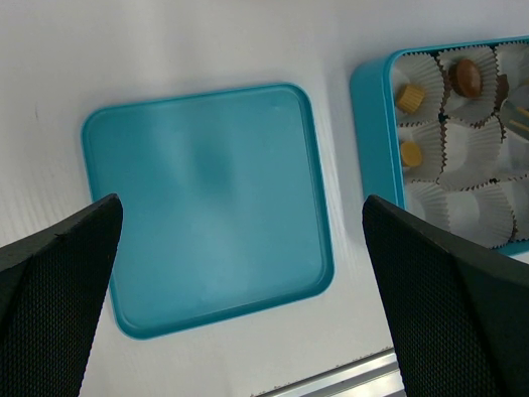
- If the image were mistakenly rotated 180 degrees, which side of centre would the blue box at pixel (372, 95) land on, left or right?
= left
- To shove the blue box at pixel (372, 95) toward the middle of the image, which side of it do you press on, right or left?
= right
